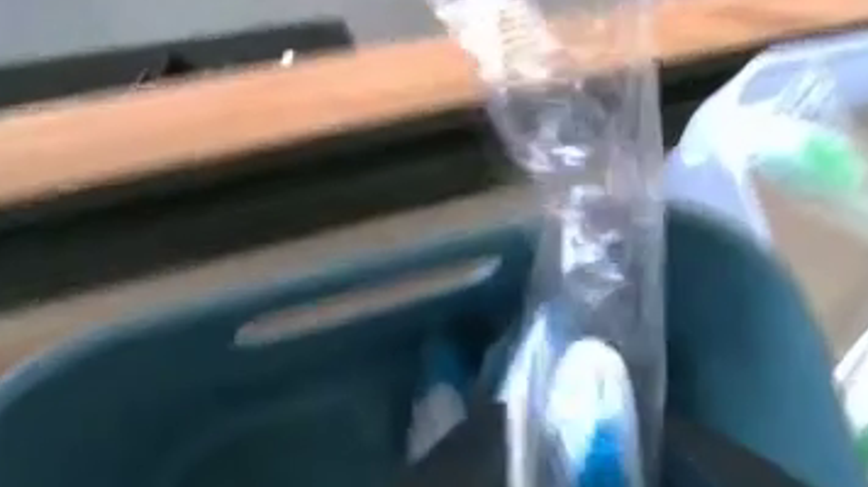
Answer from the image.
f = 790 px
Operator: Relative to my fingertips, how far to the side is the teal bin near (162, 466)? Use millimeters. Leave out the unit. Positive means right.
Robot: -86
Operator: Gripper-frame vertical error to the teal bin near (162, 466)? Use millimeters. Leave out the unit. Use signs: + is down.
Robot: 33
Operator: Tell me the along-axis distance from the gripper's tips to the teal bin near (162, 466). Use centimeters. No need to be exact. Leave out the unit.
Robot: 5
